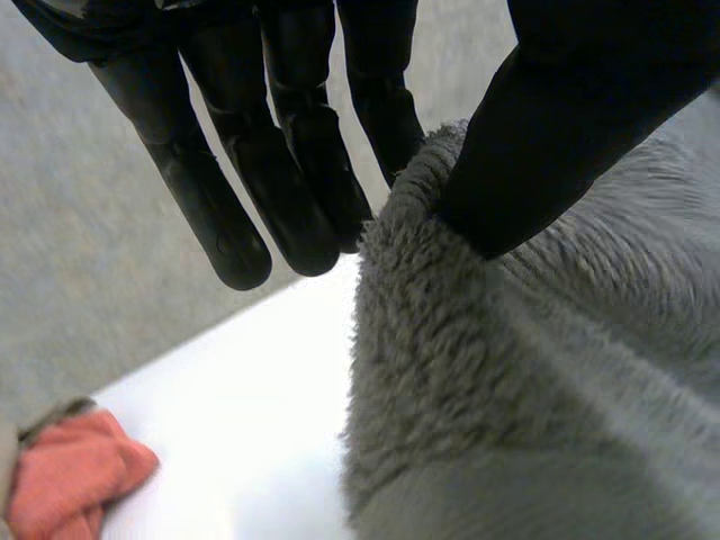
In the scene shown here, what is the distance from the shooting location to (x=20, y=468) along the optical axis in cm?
37.7

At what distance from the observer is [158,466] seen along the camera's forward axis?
1.323 feet

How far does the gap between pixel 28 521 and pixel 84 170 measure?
43.2cm

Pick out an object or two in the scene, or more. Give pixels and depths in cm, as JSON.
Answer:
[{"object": "pink cloth", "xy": [68, 468], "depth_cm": 36.6}]

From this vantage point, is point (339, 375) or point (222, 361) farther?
point (222, 361)

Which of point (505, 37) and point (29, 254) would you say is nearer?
point (29, 254)

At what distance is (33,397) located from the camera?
1.978 ft

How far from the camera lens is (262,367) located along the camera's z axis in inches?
19.97

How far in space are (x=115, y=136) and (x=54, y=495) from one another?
447 millimetres

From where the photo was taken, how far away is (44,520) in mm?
314

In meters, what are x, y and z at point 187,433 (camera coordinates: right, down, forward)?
(-0.175, 0.161, 0.441)

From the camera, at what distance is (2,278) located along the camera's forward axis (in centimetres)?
56.2

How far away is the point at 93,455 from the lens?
37.8 centimetres

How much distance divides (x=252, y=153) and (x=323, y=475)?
0.899 ft

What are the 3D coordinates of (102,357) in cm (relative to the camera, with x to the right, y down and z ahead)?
(-37.2, 12.0, 63.2)

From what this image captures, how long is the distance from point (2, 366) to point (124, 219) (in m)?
0.247

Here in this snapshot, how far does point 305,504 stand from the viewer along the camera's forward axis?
0.308 metres

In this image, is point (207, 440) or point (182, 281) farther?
point (182, 281)
